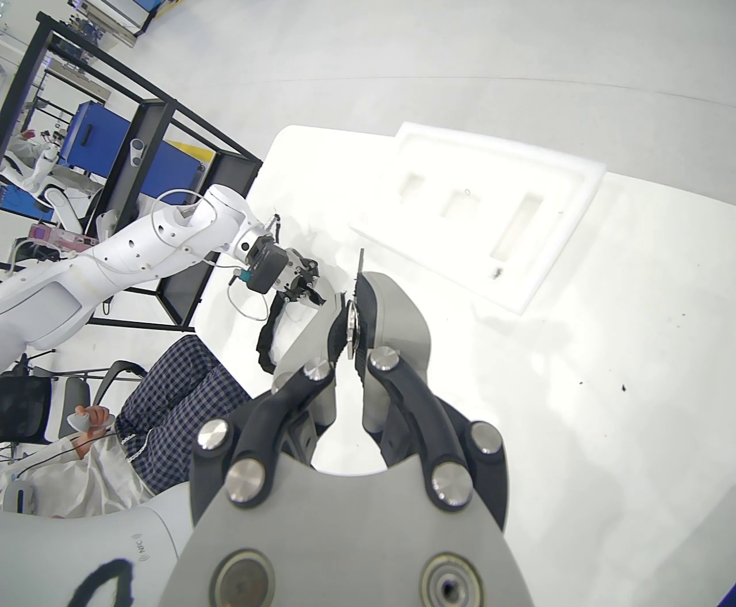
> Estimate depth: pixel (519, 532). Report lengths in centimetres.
That's 31.3 cm.
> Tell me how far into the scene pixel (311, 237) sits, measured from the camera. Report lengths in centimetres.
57.8 cm, roughly.
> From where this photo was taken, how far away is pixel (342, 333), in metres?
Maybe 0.114 m.
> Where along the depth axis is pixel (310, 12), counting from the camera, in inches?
The depth is 68.8 in.
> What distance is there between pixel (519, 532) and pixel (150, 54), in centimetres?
About 545.0 cm, straight-line.
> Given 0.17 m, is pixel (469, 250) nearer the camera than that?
No.
